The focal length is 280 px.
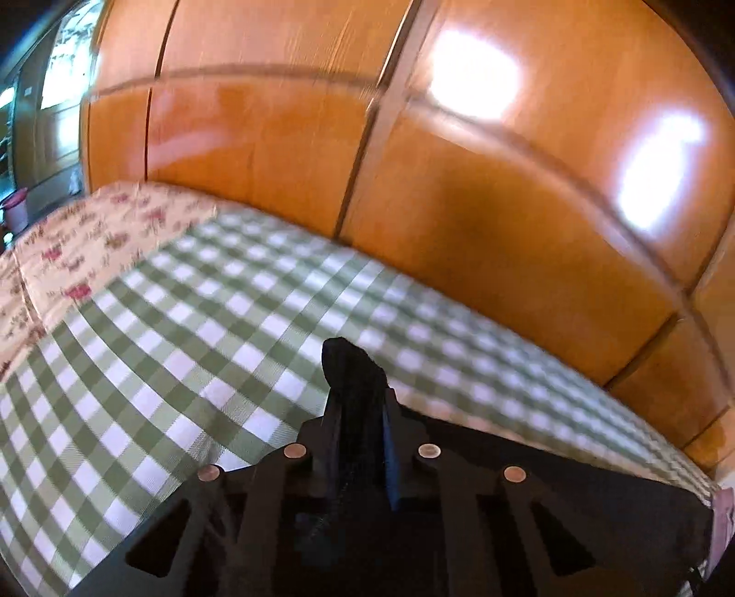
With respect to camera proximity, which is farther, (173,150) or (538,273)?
(173,150)

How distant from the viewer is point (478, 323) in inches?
9.15

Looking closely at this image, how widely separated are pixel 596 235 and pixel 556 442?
7.45 inches

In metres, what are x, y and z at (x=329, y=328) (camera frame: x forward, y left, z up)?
(0.181, 0.021, -0.006)

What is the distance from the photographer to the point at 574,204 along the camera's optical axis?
0.18m

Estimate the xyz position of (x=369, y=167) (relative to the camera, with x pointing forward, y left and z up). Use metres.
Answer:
(0.241, -0.007, 0.143)

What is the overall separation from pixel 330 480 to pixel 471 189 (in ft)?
0.80

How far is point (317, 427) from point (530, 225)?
0.799 feet

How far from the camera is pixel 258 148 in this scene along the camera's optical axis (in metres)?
0.26

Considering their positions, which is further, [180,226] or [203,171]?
[203,171]

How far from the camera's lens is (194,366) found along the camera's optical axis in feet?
0.43

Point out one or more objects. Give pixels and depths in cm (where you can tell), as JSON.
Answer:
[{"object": "green-and-white checked bed cover", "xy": [206, 321], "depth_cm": 15.4}, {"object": "floral sheet", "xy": [92, 239]}]

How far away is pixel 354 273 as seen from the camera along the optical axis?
0.756 feet

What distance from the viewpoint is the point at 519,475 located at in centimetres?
6.2

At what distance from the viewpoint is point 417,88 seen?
0.18 metres

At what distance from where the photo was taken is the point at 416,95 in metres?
0.18

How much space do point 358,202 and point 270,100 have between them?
15.5 centimetres
